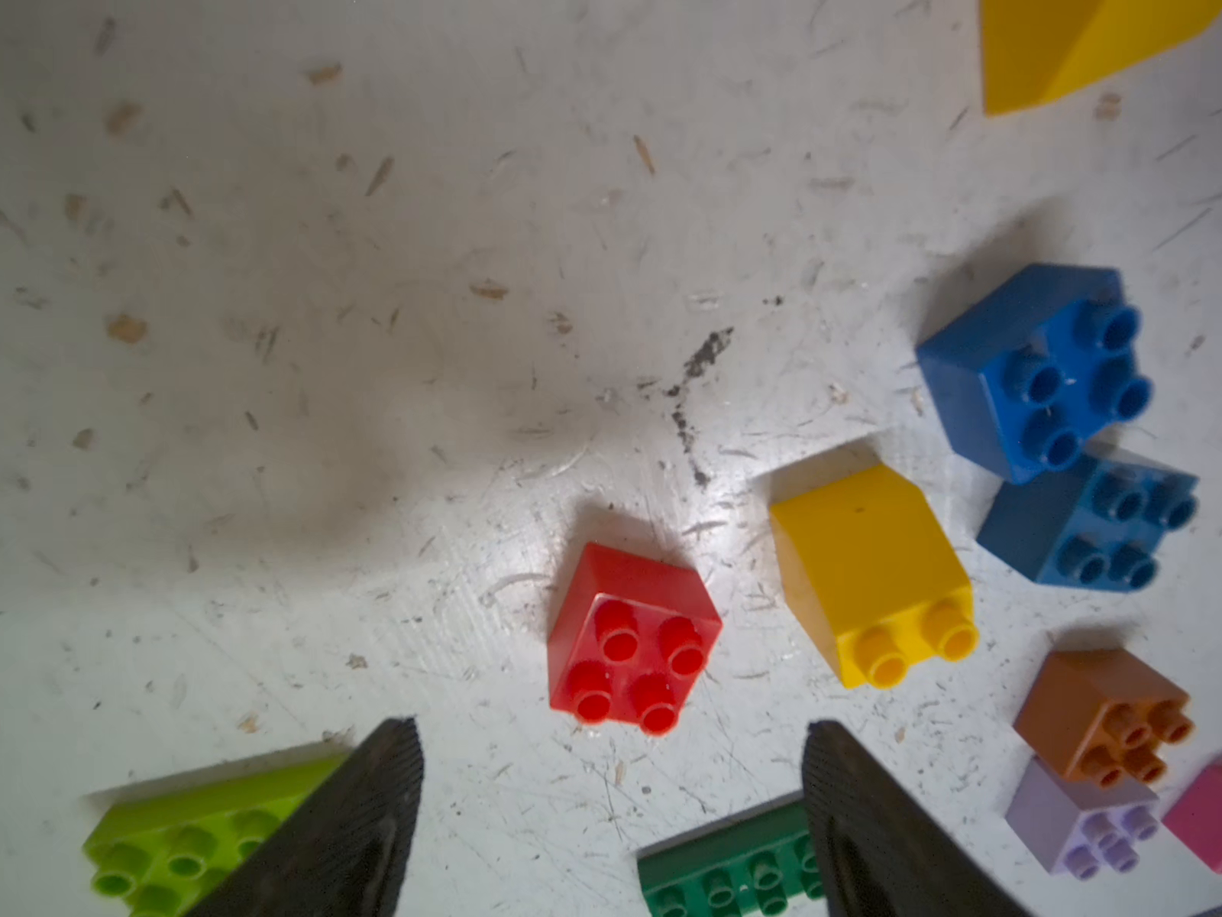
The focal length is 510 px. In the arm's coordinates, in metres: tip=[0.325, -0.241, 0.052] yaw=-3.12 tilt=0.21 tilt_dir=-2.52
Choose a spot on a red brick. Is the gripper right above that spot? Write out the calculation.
Red brick: at (632, 634)
Spot straight below the gripper: (597, 673)
Error right in the image ≈ 0.007 m
Error up in the image ≈ 0.011 m
Image right, in the arm's axes = (cos(yaw), sin(yaw)) = (cos(-3.12), sin(-3.12)) = (-1.000, -0.022)
Image up, in the arm's axes = (-sin(yaw), cos(yaw)) = (0.022, -1.000)
Move = error right × image right + error up × image up = 0.007 × (-1.000, -0.022) + 0.011 × (0.022, -1.000) = (-0.007, -0.011) m
Target = tip + move = (0.325, -0.241) + (-0.007, -0.011) = (0.318, -0.252) m
Length of the move = √((-0.007)² + (-0.011)²) = 0.013 m
Lined up (within 0.02 m)? 0.013 < 0.02, so yes
